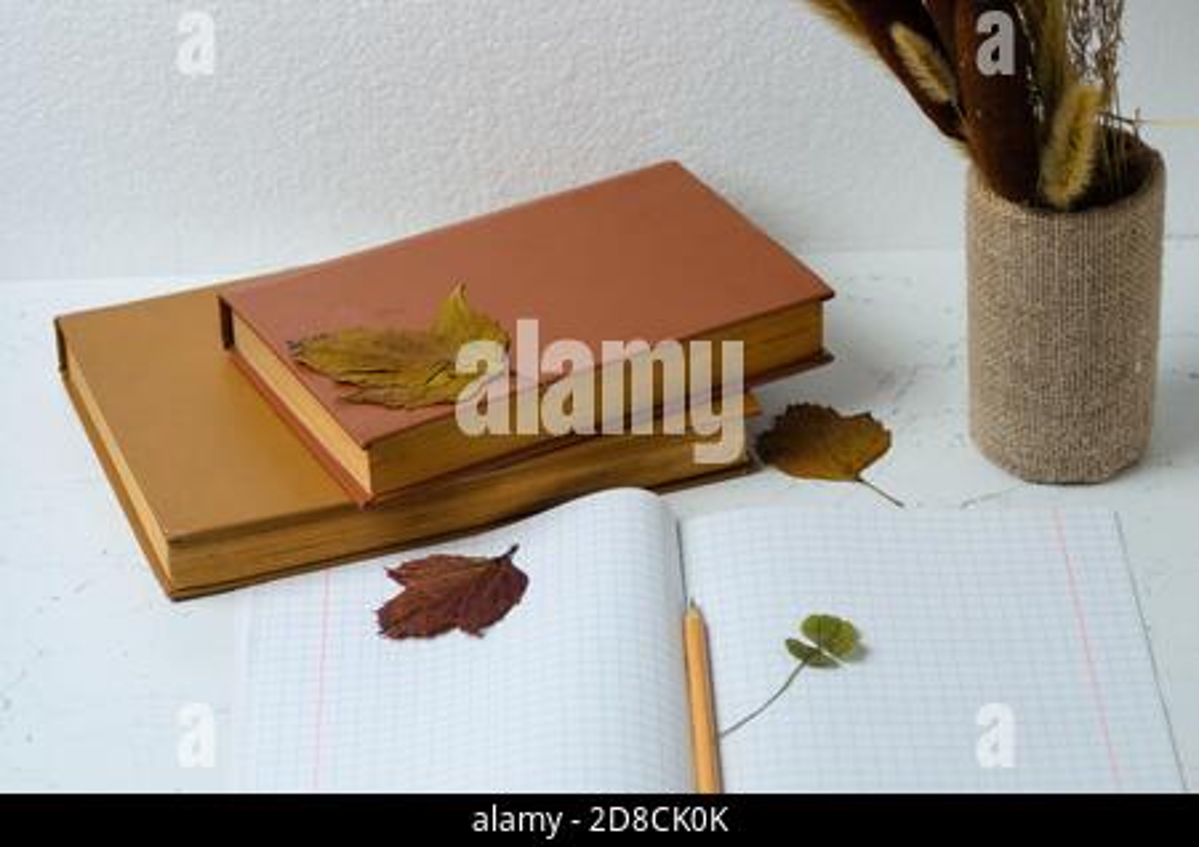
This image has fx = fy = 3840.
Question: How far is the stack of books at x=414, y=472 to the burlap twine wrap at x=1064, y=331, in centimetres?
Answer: 25cm

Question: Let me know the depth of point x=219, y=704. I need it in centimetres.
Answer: 141cm

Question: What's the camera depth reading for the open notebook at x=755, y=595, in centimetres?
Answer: 143cm

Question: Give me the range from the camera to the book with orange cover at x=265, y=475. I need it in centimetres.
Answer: 149cm

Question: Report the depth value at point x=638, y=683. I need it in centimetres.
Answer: 138cm

